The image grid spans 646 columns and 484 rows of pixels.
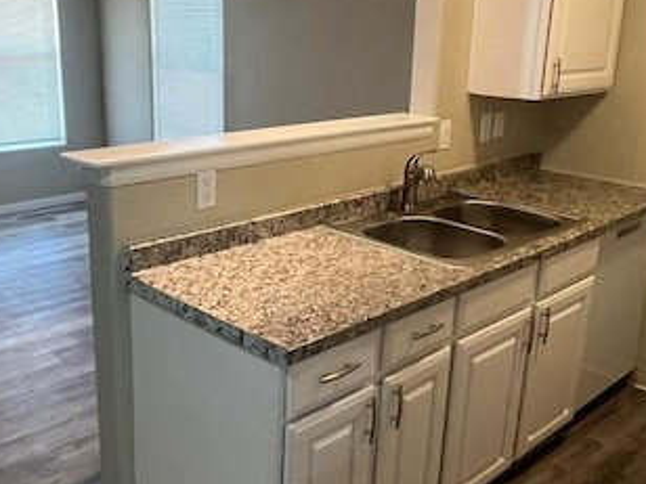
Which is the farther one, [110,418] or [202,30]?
[202,30]

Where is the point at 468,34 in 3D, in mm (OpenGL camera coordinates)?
(573, 831, -2835)

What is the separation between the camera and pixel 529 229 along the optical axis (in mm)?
2718

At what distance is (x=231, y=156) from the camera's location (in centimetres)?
210

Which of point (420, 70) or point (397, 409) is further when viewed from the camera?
point (420, 70)

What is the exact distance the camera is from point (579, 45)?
112 inches

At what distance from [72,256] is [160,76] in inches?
67.2

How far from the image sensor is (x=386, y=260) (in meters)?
2.12

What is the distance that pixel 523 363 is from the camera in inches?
96.3

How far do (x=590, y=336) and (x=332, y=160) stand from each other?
50.1 inches

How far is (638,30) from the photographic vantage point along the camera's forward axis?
9.97ft

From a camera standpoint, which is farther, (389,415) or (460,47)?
(460,47)

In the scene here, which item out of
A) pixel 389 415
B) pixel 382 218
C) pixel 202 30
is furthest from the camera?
pixel 202 30

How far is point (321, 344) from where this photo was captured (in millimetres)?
1611

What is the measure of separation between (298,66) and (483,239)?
2.31 meters

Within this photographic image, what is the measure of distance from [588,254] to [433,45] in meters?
0.97

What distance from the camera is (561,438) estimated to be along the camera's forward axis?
292 cm

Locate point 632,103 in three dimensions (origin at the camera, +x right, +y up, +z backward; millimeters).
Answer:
(1320, 600, -3126)

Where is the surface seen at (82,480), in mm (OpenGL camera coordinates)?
(-875, -865, -2519)

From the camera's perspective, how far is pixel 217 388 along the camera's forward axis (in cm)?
177

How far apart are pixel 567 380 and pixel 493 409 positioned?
1.80 ft

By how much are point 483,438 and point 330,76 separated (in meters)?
2.60

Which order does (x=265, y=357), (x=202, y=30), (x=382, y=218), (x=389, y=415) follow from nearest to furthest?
(x=265, y=357)
(x=389, y=415)
(x=382, y=218)
(x=202, y=30)
